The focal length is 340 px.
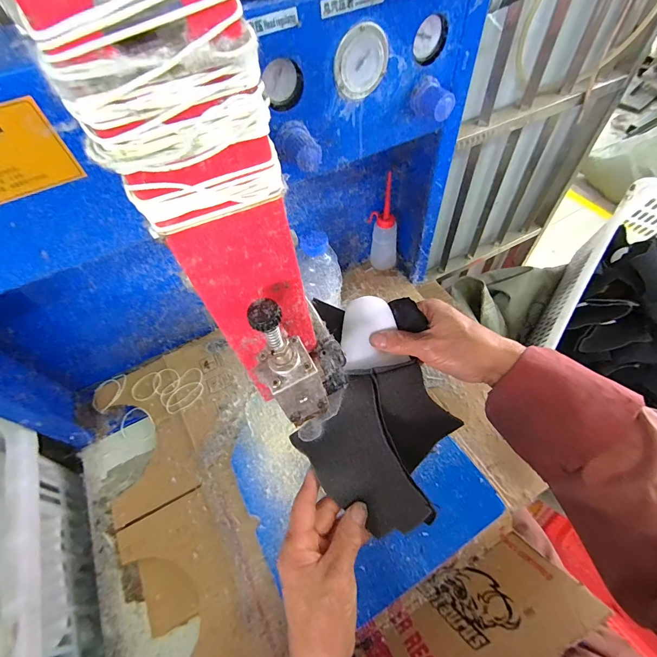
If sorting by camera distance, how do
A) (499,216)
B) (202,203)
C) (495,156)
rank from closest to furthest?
(202,203) < (495,156) < (499,216)

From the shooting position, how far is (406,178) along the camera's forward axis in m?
0.585

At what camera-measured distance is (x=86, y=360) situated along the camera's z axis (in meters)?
0.567

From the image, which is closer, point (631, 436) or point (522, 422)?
point (631, 436)

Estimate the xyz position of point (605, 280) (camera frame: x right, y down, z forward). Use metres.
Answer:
(0.581, -0.101, 0.715)

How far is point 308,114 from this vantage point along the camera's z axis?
335mm

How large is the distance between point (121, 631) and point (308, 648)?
32.8cm

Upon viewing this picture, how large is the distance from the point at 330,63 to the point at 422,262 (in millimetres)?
383

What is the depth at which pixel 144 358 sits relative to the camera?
2.036 ft

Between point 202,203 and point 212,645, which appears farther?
point 212,645

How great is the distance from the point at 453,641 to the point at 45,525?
1.819 feet

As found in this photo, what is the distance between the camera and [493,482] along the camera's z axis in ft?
1.529

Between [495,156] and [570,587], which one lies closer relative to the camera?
[570,587]

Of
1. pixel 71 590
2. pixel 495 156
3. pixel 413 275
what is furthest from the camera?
pixel 495 156

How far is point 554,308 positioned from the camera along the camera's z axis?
0.735m

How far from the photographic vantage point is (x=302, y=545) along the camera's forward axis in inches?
11.29

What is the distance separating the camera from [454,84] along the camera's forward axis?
38.7 cm

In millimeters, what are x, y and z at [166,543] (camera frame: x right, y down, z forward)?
(-219, 290, 459)

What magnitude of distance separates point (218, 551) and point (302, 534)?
0.763ft

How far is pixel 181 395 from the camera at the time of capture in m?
0.575

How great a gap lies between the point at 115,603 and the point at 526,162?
3.665ft

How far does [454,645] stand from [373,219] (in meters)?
0.628

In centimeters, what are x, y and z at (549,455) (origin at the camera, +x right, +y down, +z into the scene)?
(20.1, 11.5, 30.9)
